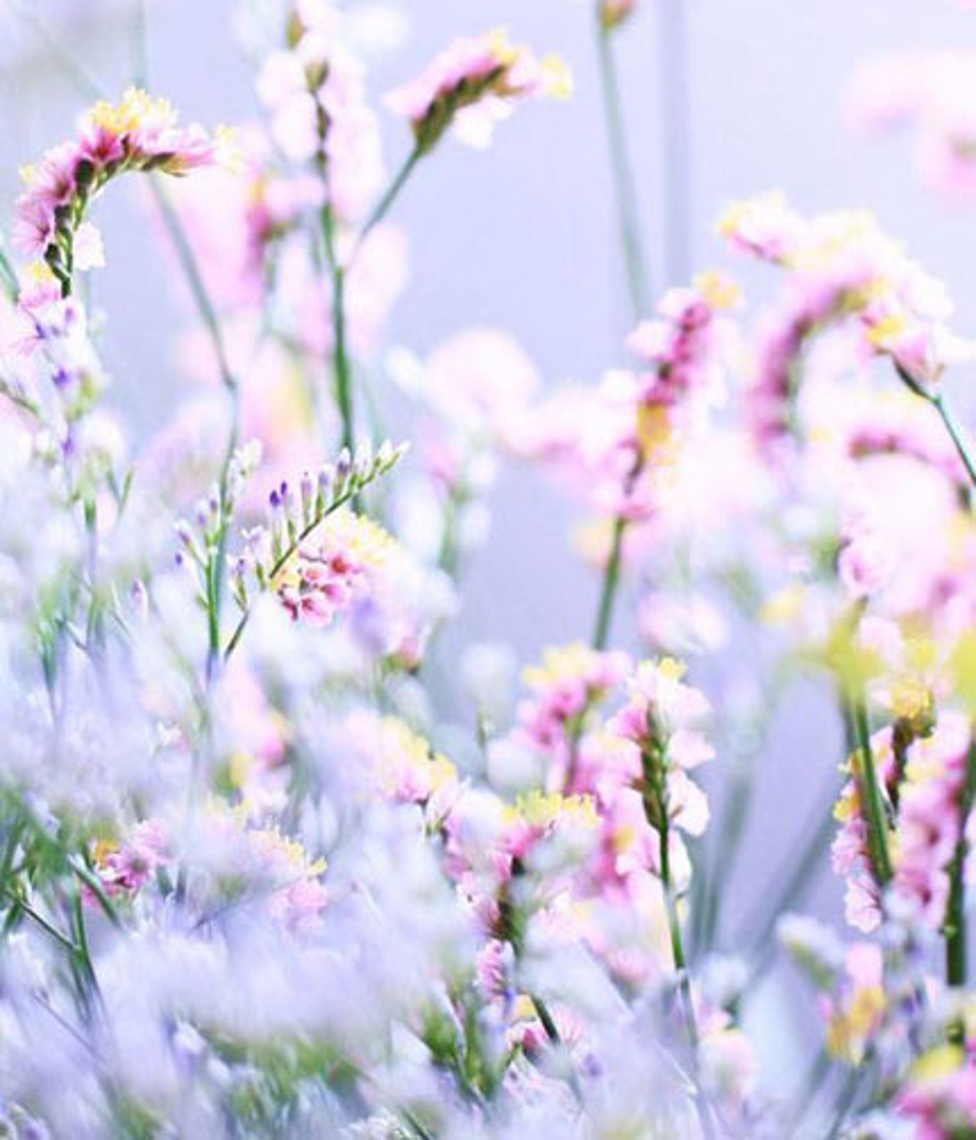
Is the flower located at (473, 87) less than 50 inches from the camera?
yes

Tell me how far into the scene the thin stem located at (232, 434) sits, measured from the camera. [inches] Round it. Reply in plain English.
The thin stem located at (232, 434) lies at roughly 27 inches from the camera.

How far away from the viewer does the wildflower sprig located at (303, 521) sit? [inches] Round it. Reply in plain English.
Relative to the camera, the wildflower sprig located at (303, 521) sits at a depth of 24 inches.

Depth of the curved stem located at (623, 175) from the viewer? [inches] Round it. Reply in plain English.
Looking through the camera, the curved stem located at (623, 175) is about 33 inches away.

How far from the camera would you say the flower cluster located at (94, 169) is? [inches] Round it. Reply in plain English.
The camera is separated from the flower cluster located at (94, 169) by 25 inches.

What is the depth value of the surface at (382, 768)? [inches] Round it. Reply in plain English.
The surface at (382, 768) appears at a camera distance of 26 inches.

